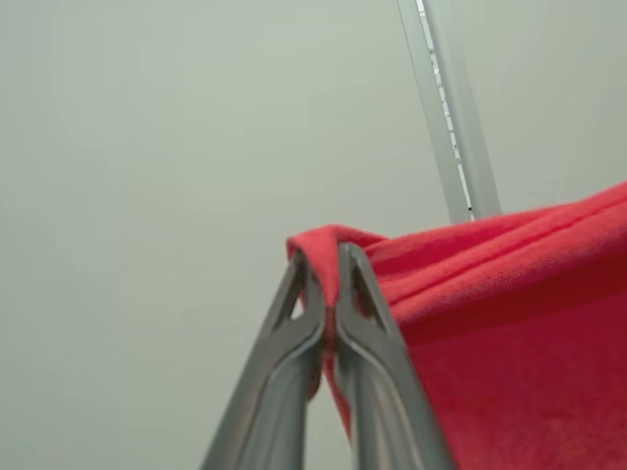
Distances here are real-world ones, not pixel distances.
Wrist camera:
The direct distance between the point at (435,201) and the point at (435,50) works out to 18.8 cm.
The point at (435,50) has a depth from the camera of 59.2 cm.
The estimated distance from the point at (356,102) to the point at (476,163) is 16.8 cm.
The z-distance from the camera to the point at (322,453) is 60.7 cm.
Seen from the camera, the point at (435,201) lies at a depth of 61.5 cm.
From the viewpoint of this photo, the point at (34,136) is 58.0 cm away.
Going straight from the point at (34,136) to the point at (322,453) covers 53.9 cm.
